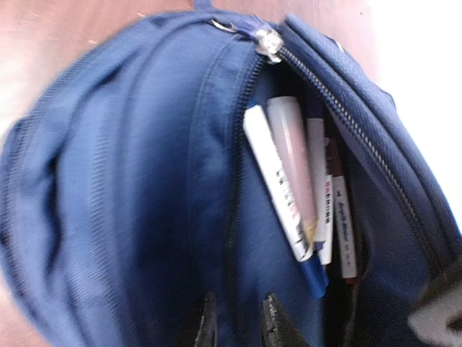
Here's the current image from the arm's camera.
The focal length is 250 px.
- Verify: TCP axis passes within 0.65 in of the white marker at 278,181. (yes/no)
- no
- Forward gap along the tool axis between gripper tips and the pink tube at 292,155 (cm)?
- 6.2 cm
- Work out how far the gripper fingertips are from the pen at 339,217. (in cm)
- 12.1 cm
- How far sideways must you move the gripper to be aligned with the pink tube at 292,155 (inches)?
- right: 1.2 in
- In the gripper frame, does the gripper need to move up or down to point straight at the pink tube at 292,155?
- up
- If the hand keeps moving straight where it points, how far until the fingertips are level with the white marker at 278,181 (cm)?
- 4.5 cm
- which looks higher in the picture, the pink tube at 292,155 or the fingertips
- the pink tube at 292,155
